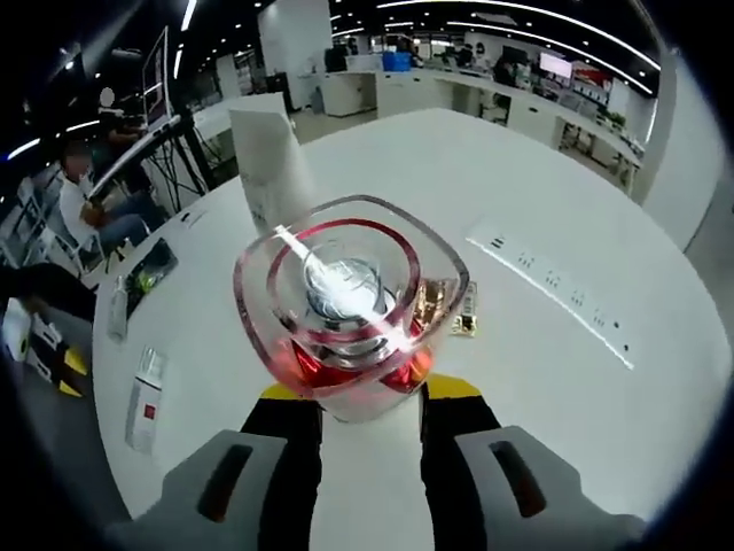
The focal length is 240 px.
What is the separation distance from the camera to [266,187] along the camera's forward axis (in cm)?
6.8

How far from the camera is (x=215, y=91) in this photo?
113.39 inches

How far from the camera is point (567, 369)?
0.162 meters

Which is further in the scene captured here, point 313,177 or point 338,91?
point 338,91

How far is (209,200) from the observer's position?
0.395 meters

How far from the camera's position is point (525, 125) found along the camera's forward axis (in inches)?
53.96

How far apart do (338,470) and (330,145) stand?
0.565m

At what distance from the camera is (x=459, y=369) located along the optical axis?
18.1 centimetres

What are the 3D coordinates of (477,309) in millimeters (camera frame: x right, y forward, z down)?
(104, 215, 37)

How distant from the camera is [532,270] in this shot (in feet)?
0.782

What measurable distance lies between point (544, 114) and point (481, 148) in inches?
63.17

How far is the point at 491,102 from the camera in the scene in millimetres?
2598

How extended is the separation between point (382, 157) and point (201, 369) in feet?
1.446

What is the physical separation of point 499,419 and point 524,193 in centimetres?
35.8

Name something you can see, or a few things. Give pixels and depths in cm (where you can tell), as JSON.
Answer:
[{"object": "table", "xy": [551, 379], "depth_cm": 15.9}, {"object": "clear red-ringed bottle", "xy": [346, 308]}, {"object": "upright white tube", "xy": [273, 167], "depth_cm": 5.7}]

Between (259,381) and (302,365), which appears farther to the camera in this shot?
(259,381)

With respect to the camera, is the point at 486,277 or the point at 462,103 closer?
the point at 486,277

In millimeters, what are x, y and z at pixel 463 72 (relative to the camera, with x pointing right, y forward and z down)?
(1467, 2596, -3059)
